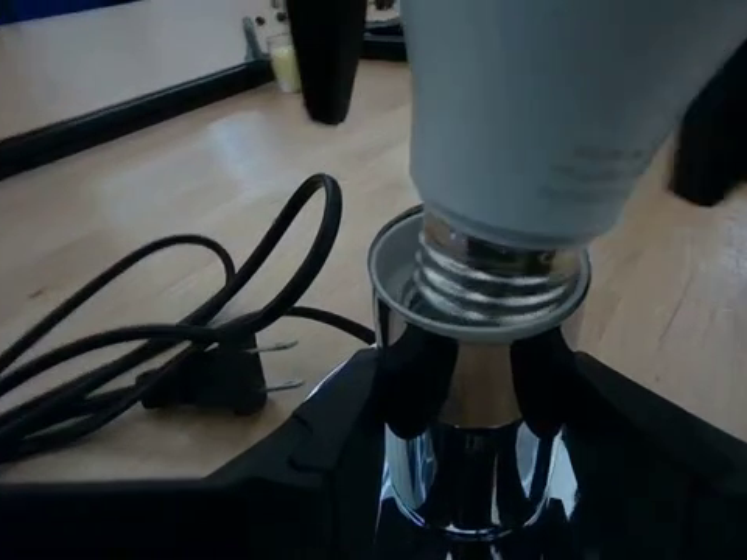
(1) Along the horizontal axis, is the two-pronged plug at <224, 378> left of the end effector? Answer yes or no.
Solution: Yes.
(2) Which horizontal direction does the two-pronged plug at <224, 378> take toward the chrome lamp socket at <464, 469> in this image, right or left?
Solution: Right.
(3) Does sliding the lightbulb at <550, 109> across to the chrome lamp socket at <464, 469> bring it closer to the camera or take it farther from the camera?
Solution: Farther.
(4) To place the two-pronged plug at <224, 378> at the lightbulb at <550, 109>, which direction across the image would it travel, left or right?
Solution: Right.
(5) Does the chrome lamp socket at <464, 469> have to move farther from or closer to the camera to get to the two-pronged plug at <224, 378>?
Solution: Farther.
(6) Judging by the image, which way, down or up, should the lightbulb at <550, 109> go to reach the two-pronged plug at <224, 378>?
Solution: Down.
